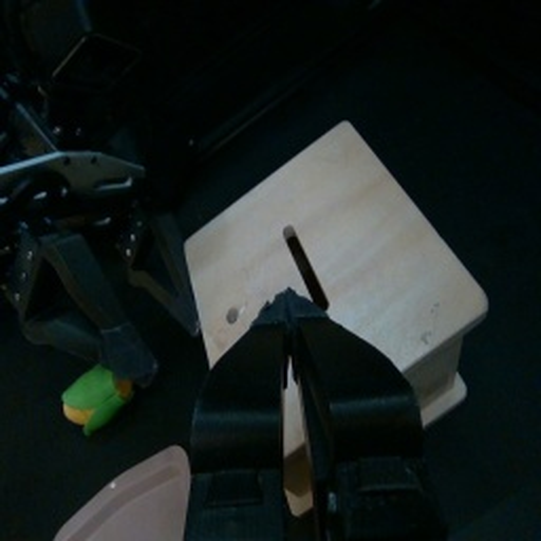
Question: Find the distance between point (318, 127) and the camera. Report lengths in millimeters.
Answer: approx. 447 mm

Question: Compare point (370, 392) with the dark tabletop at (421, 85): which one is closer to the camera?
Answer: point (370, 392)

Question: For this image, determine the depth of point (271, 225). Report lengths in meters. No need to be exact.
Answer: approx. 0.24 m

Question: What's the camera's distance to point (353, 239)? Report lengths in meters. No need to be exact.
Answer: approx. 0.21 m

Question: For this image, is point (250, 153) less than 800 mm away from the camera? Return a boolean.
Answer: true

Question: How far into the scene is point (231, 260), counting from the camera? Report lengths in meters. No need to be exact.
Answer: approx. 0.24 m

